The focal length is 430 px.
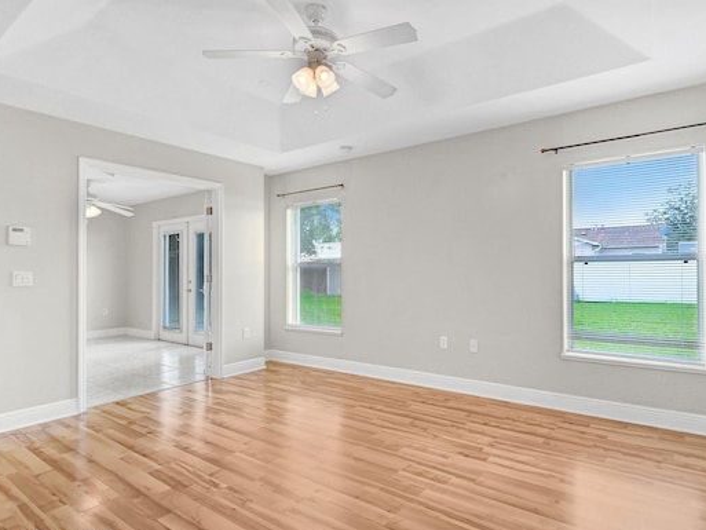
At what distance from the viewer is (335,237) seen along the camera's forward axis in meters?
5.65

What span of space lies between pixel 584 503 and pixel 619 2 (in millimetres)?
2840

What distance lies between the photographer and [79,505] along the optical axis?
7.63 feet

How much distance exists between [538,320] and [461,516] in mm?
2271

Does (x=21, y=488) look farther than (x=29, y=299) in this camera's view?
No

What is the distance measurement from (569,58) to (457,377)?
9.97 ft

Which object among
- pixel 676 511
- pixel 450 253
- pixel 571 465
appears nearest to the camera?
pixel 676 511

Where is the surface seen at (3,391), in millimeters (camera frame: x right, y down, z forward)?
(-2794, 1017, 3543)

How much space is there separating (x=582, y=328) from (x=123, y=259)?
28.0 feet

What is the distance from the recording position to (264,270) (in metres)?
6.17

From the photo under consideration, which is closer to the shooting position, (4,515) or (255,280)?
(4,515)

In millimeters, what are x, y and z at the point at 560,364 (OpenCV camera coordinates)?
(1872, 893, 3810)

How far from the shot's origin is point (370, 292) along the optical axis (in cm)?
519

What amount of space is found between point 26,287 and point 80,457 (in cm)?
158

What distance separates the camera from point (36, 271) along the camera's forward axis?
3.73 m

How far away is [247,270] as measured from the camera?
5.51m

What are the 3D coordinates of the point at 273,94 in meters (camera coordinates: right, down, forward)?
(-0.81, -1.74, 4.48)

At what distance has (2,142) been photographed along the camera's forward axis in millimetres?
3579

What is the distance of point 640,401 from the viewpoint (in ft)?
11.2

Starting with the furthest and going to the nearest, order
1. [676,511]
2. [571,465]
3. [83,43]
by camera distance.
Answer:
[83,43] → [571,465] → [676,511]

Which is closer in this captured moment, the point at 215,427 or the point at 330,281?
the point at 215,427

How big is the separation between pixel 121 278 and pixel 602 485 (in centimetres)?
902

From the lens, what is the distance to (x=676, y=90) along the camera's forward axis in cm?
333
